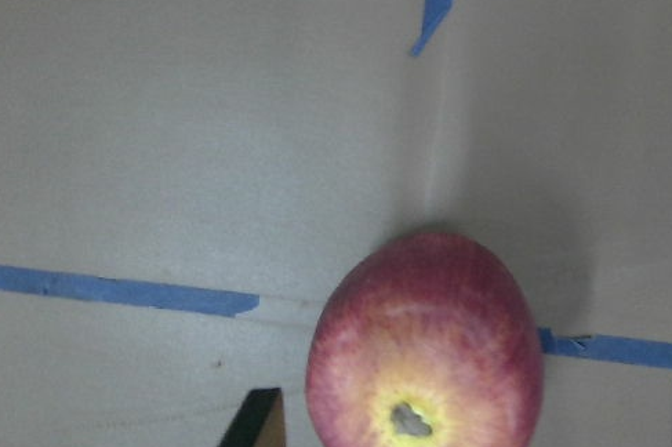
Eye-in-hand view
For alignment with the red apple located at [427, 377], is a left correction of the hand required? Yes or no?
yes
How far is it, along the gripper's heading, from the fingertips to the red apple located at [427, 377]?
Estimated 0.016m.
